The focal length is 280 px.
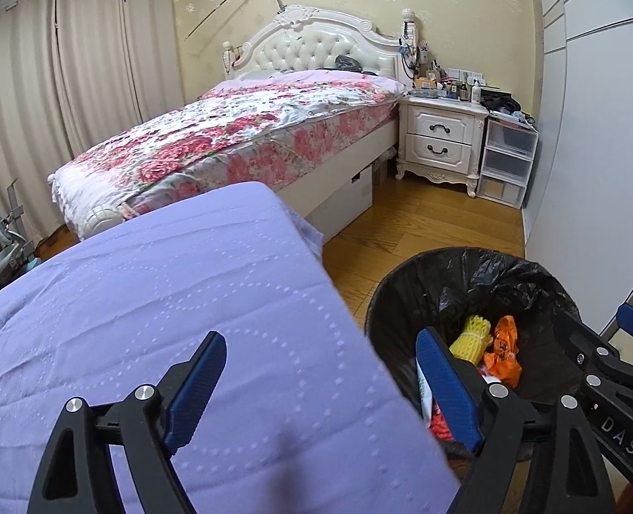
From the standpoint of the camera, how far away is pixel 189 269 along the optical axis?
0.778 ft

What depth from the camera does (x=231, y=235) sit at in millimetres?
273

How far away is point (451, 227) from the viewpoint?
1294mm

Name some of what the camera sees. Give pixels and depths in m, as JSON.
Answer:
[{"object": "purple cloth", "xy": [144, 301], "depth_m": 0.211}]

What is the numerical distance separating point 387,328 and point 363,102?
1.131m

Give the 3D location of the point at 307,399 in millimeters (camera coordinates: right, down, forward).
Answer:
(-5, 79, 140)

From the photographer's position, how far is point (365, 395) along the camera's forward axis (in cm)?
13.8

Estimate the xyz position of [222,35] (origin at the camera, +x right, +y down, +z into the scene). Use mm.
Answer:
(-998, -2332, 2100)

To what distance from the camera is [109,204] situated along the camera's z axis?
0.435 m

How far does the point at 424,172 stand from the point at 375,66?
0.872m

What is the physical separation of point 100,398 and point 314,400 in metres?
0.158

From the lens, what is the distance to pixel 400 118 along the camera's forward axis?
4.804 feet

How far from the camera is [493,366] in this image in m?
0.277

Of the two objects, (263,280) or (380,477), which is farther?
(263,280)

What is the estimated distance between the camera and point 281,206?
0.315 m

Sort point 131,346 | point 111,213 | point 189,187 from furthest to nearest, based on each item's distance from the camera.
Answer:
1. point 189,187
2. point 111,213
3. point 131,346

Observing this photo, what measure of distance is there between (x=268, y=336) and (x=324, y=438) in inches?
3.02

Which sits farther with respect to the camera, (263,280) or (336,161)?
(336,161)
